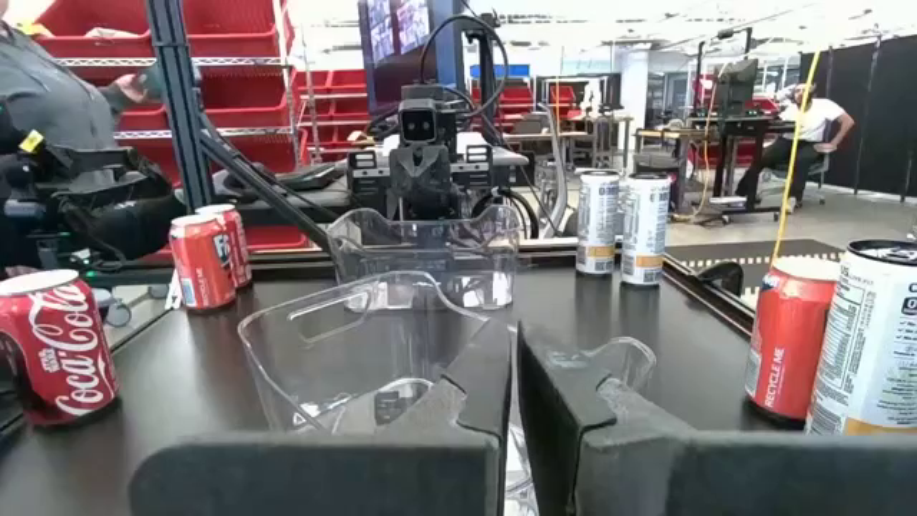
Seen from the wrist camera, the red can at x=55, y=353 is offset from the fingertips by 13.7 inches to the left.
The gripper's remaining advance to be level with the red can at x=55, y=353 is 9.1 inches.
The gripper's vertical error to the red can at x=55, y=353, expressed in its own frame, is 5.9 inches down.
